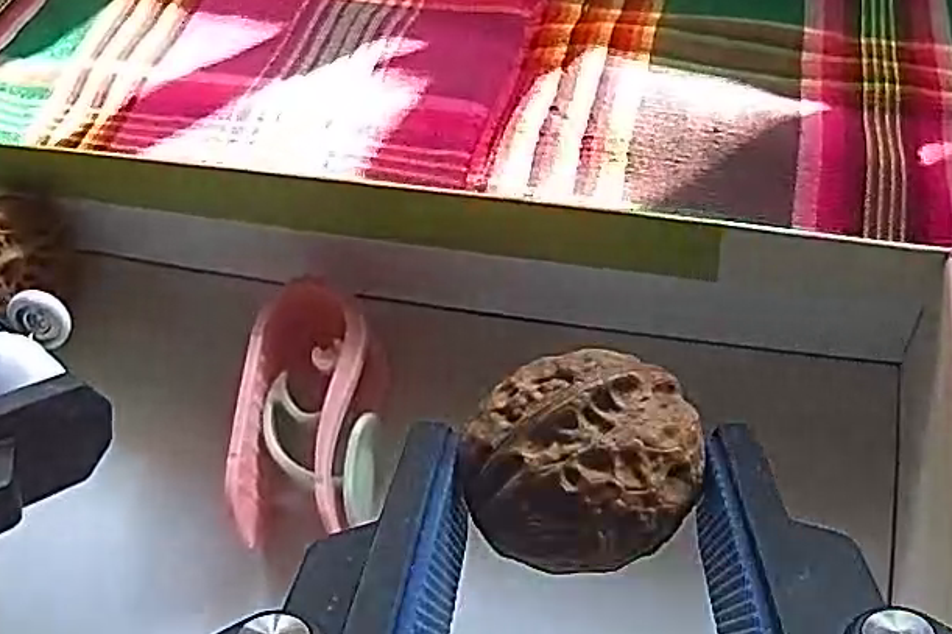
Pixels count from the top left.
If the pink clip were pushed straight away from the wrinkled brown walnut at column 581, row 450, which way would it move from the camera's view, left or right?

left

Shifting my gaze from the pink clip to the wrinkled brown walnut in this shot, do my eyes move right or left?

right

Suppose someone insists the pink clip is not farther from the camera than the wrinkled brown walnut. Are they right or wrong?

wrong

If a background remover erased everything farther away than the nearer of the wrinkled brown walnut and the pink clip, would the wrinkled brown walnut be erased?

no

